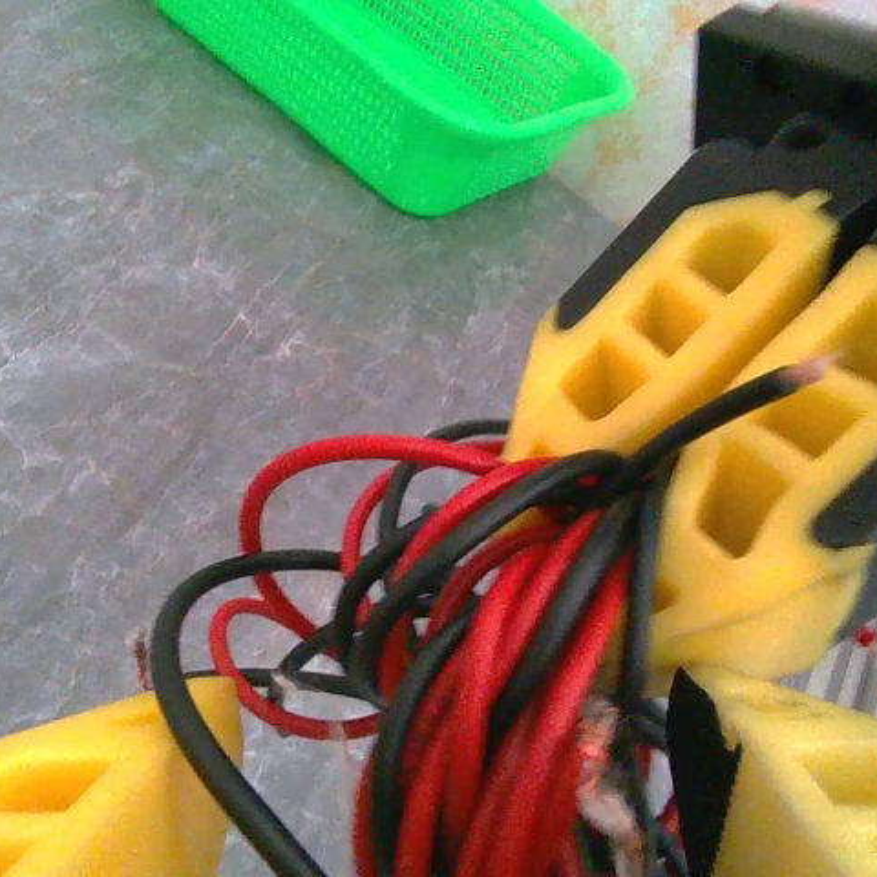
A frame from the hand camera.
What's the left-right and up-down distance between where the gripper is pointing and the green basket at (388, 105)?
Left: 46 mm and up: 66 mm
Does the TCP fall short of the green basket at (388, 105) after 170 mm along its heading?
Yes
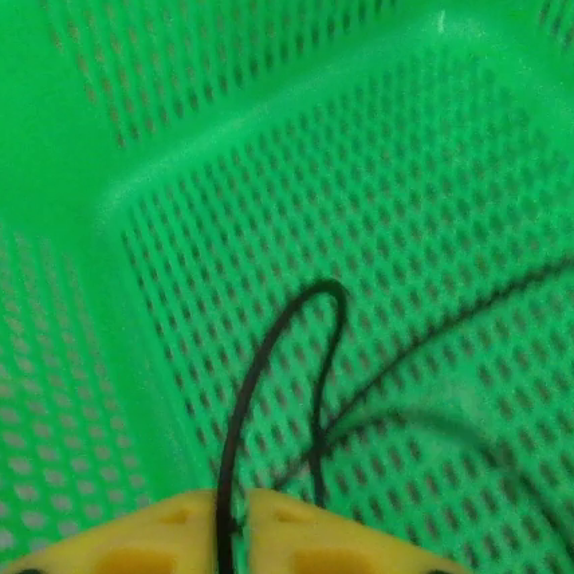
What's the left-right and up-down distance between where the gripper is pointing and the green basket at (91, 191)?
Left: 62 mm and up: 22 mm
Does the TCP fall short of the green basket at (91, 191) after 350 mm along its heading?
No
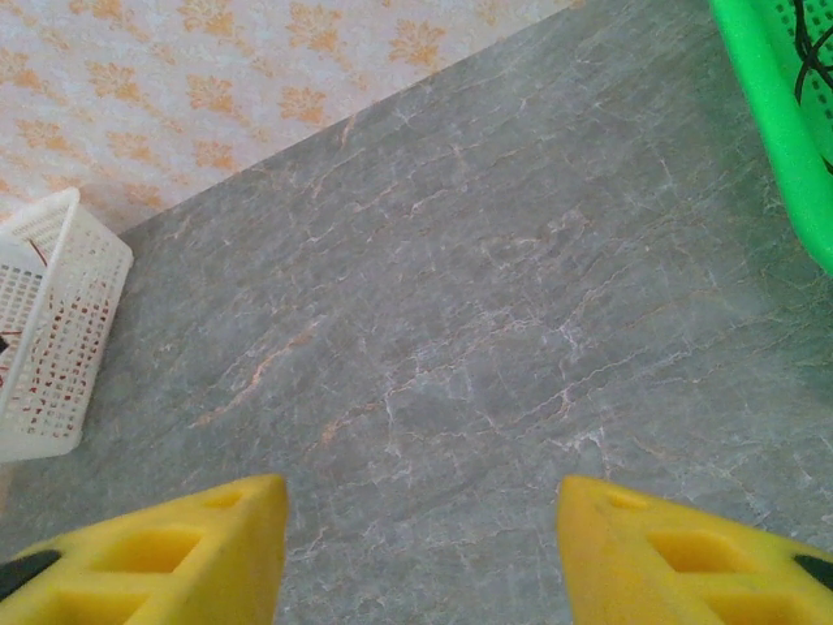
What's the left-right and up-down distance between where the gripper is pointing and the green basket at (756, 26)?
Right: 160 mm and up: 88 mm
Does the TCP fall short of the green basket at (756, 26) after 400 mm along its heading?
No
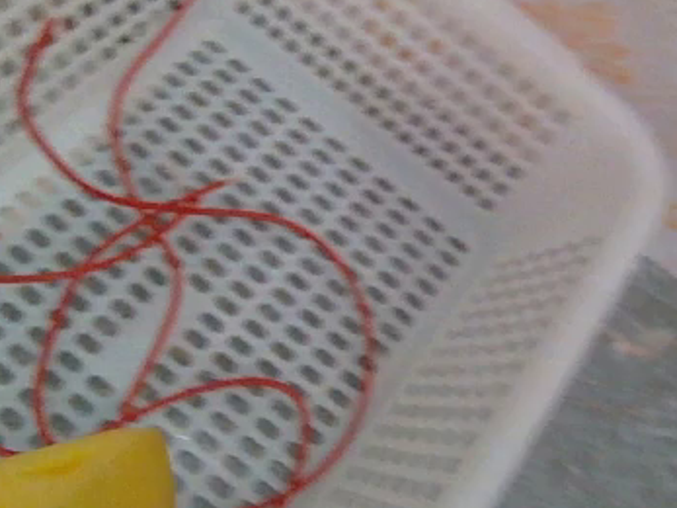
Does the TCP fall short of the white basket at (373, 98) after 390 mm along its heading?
No
